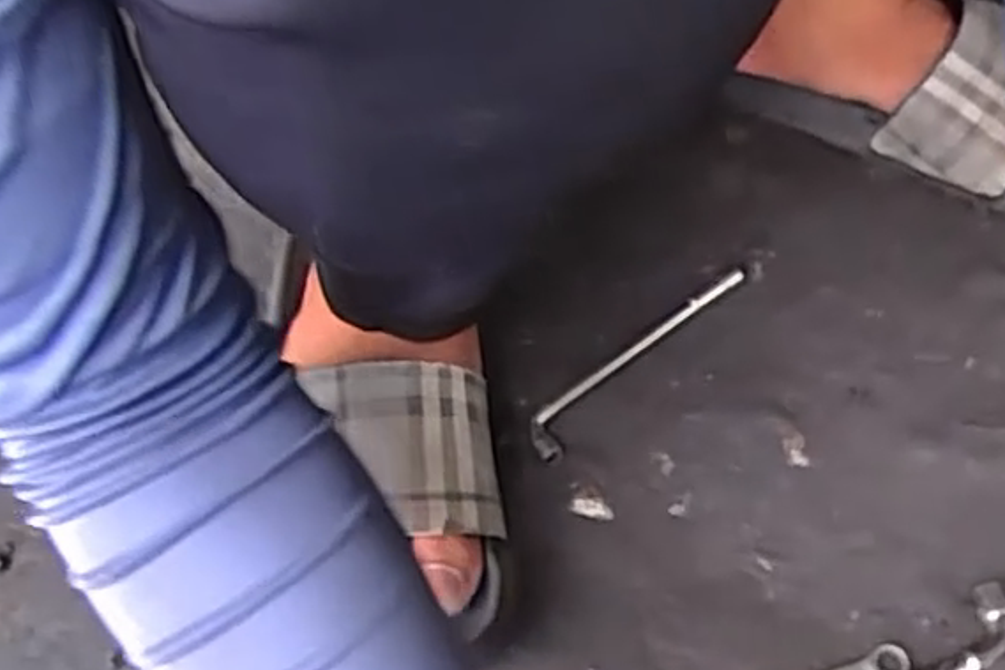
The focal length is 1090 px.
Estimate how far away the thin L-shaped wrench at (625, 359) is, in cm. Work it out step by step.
Opposite edges: (538, 457), (743, 263)
Actual span across the line of sight ≈ 14.3 cm
Apparent span = √((743 − 538)² + (457 − 263)²) = 282 px
Distance from the camera = focal length × actual span / apparent span = 1090 × 14.3 / 282 = 55.3 cm
